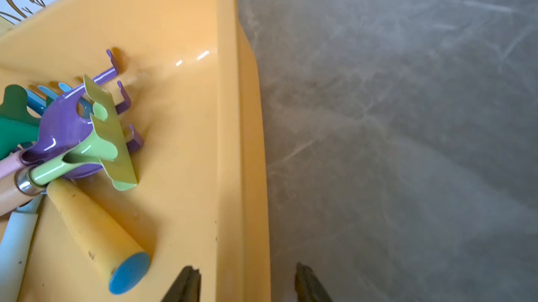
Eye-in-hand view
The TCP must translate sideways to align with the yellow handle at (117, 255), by 69 mm left.
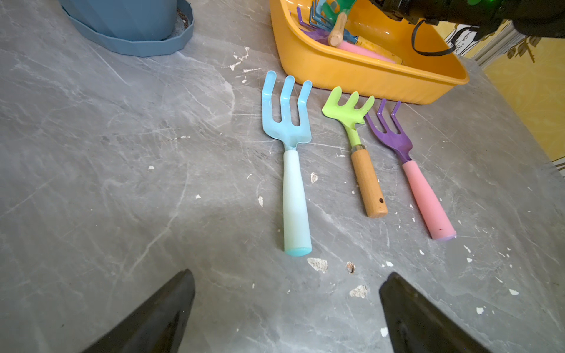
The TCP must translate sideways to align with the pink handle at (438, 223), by 191 mm right.
